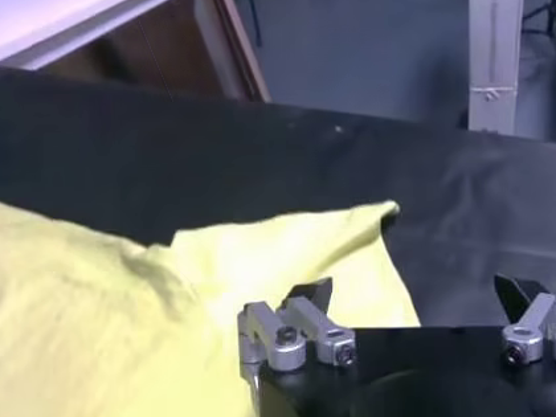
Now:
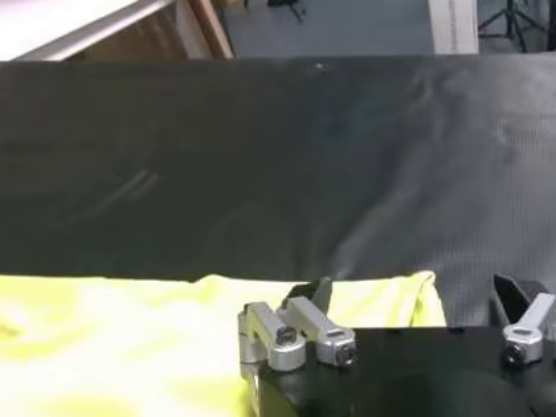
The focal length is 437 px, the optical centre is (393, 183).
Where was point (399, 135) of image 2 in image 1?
[426, 269]
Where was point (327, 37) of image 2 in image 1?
[356, 15]
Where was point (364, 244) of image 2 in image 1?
out of view
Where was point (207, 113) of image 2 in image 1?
[199, 186]
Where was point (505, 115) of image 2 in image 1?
out of view
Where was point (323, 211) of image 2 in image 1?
hidden
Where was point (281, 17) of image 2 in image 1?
out of view
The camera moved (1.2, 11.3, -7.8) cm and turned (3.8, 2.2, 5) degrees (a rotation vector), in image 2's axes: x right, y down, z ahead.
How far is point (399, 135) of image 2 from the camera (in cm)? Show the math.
In image 1: (426, 269)
Lens distortion: small
Without the rotation = (426, 269) rotated by (-3.8, -2.2, -5) degrees = (418, 297)
Disparity in y = 297 - 135 = 162 px
Pixels from centre = 297 - 183 = 114 px
Depth = (focal length × move down - pixels from centre × move ahead) / disparity = (437 × 11.3 - 114 × (-7.8)) / 162 = (4938.1 - (-889.2)) / 162 = 5827.3 / 162 = 36.0 cm
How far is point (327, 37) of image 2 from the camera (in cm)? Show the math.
In image 1: (356, 15)
Lens distortion: small
Without the rotation = (356, 15) rotated by (-3.8, -2.2, -5) degrees = (327, 51)
Disparity in y = 51 - 37 = 14 px
Pixels from centre = 51 - 183 = -132 px
Depth = (focal length × move down - pixels from centre × move ahead) / disparity = (437 × 11.3 - (-132) × (-7.8)) / 14 = (4938.1 - 1029.6) / 14 = 3908.5 / 14 = 279.2 cm
